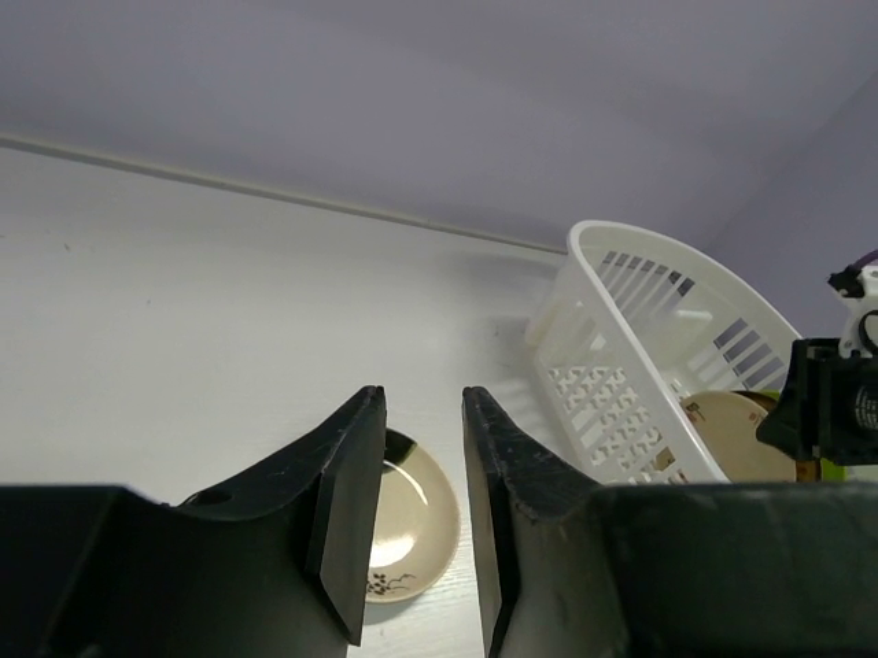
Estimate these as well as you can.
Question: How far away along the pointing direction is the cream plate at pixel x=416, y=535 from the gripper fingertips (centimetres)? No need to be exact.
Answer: about 7 cm

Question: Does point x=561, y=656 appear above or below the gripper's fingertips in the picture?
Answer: below

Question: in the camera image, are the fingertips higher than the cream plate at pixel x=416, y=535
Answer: yes

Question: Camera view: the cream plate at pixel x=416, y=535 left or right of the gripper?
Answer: left

